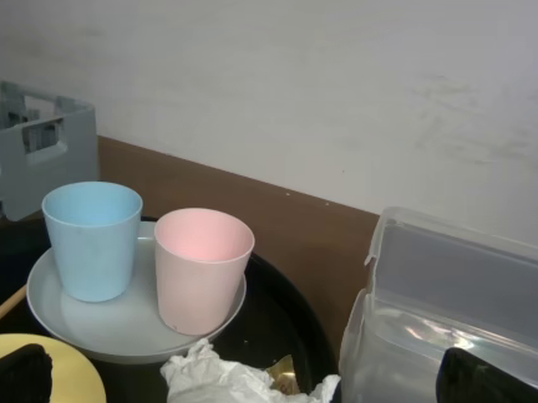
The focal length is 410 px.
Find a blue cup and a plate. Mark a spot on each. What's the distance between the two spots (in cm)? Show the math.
Blue cup: pixel (91, 208), depth ≈ 35.3 cm
Plate: pixel (116, 330), depth ≈ 32.7 cm
Difference across the image ≈ 10.4 cm
Depth difference = 35.3 - 32.7 = 2.6 cm
Total distance = sqrt(difference across the image^2 + depth difference^2) = sqrt(10.4^2 + 2.6^2) = 10.7 cm
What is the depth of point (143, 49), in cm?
64.1
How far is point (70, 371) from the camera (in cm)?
24.1
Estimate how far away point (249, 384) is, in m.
0.252
